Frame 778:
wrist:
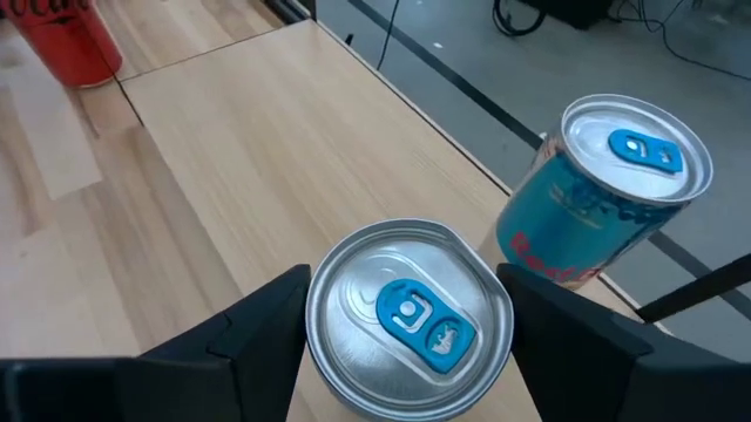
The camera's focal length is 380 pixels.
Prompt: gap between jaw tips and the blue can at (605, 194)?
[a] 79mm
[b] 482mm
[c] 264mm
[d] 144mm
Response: a

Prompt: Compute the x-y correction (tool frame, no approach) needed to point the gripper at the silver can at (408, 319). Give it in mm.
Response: left by 2mm; down by 0mm

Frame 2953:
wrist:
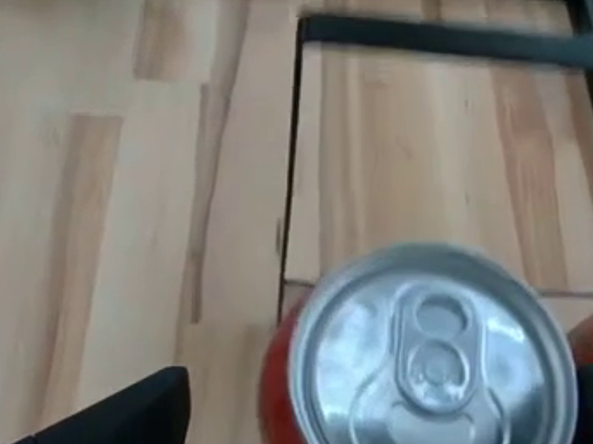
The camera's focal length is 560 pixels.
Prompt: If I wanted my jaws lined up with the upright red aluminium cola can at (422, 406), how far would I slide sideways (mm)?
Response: right by 5mm

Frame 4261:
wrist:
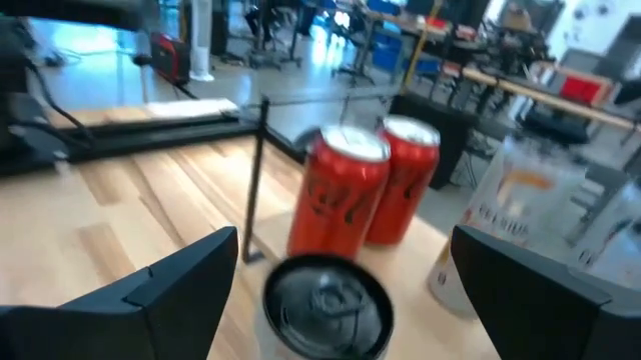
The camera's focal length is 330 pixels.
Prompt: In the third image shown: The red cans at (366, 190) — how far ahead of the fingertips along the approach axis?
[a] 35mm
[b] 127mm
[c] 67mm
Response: b

